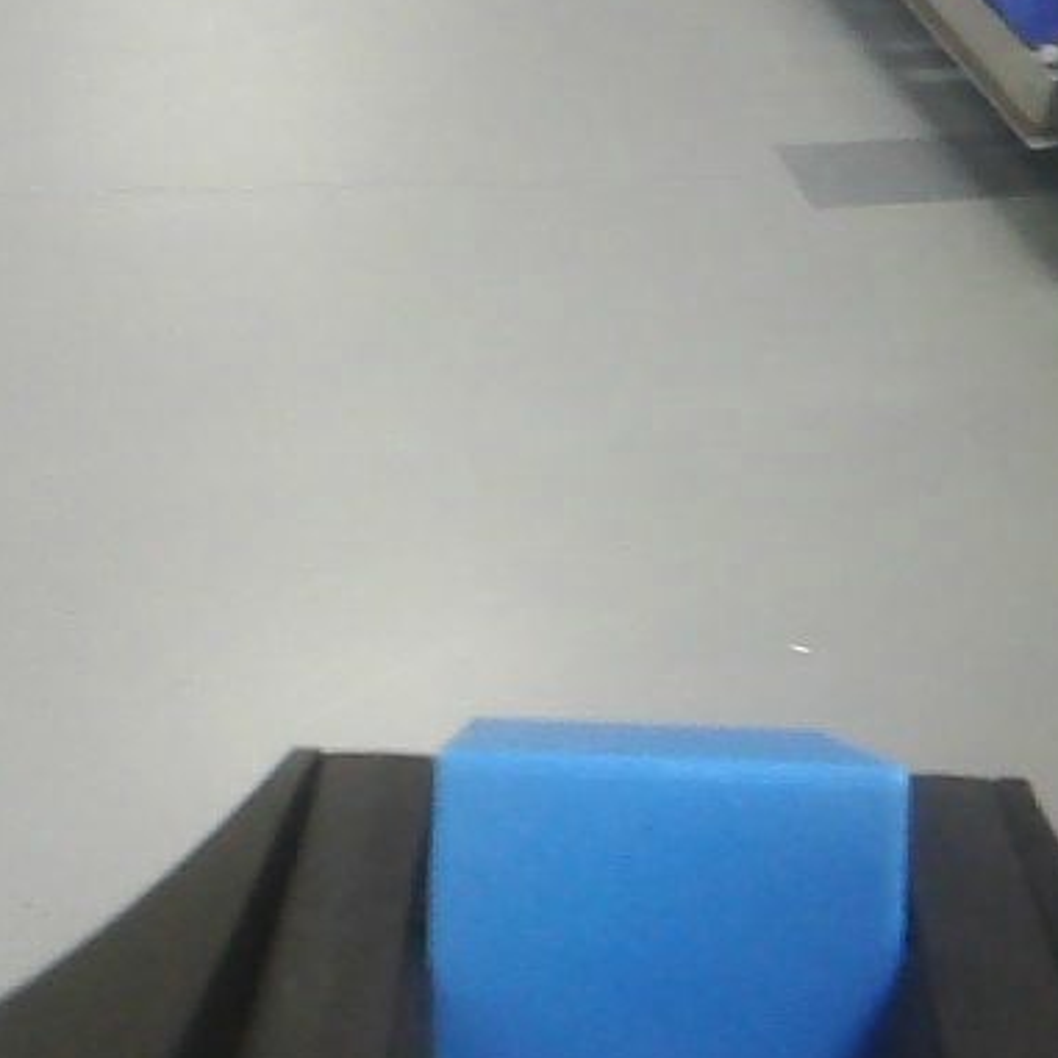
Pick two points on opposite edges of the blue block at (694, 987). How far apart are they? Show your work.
Real size ≈ 3.8 cm
Edges: (435, 979), (890, 994)
Apparent size = √((890 - 435)² + (994 - 979)²) = 455 px
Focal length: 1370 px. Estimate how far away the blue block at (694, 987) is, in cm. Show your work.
Depth = focal length · real size / apparent size = 1370 · 3.8 / 455 = 11.4 cm
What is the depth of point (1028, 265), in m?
1.794
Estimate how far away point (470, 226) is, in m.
1.630
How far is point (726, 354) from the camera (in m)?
1.581
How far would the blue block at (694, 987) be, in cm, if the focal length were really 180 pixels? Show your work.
Depth = focal length · real size / apparent size = 180 · 3.8 / 455 = 1.5 cm
